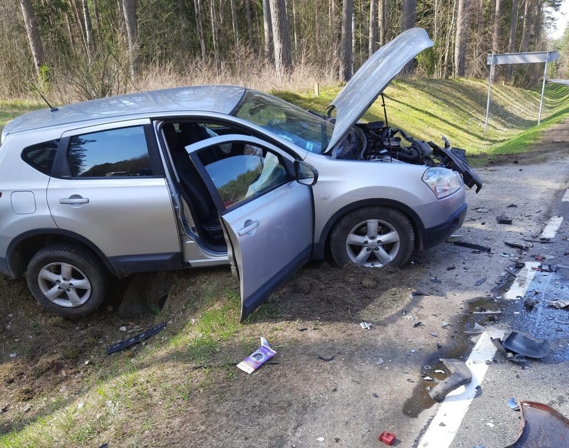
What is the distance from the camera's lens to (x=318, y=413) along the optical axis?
2.84m

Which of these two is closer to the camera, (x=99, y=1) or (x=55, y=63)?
(x=55, y=63)

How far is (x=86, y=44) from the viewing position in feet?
44.8

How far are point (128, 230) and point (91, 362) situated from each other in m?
1.43

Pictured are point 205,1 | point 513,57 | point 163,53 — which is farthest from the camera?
point 205,1

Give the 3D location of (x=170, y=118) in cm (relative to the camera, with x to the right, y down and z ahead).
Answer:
(-108, -100, 414)

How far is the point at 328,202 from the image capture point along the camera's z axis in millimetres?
4164

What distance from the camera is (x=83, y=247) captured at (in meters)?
4.38

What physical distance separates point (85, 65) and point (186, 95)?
6183 mm

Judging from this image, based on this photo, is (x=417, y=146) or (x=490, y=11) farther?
(x=490, y=11)

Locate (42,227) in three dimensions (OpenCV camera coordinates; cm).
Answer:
(-231, 3, 418)

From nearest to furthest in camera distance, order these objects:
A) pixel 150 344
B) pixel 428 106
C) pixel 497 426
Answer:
pixel 497 426 → pixel 150 344 → pixel 428 106

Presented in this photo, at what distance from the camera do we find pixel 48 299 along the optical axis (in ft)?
14.9

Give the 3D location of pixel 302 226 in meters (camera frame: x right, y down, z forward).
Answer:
(0.16, 0.02, 4.05)

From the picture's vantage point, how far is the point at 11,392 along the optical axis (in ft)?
13.6

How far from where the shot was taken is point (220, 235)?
455 centimetres

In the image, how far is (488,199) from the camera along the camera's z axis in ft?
22.1

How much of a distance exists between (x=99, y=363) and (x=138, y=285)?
3.65ft

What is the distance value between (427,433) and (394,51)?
3787 millimetres

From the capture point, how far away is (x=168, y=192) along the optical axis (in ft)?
13.3

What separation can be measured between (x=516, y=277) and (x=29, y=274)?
192 inches

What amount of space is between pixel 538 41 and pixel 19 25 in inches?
2263

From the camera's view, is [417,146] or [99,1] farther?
[99,1]
